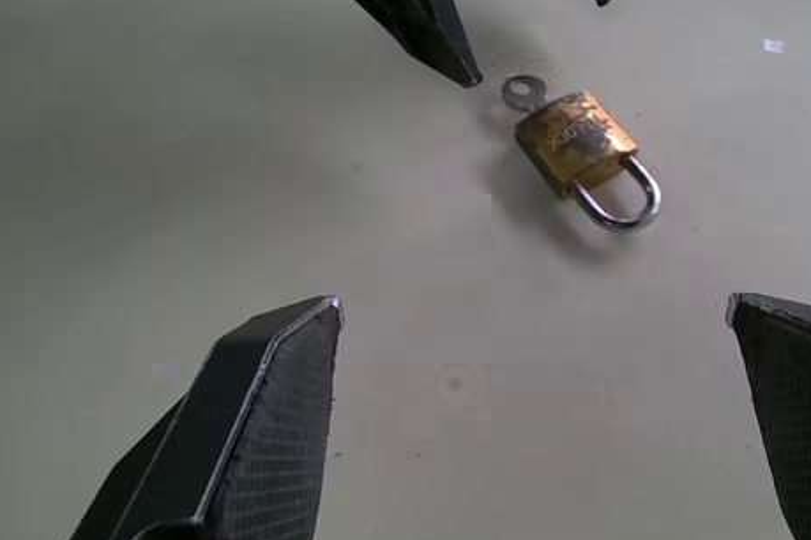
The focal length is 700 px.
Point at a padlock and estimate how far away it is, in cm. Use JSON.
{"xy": [571, 138], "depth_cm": 18.0}
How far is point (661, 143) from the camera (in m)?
0.187
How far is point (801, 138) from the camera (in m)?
0.189
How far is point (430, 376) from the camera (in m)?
0.155
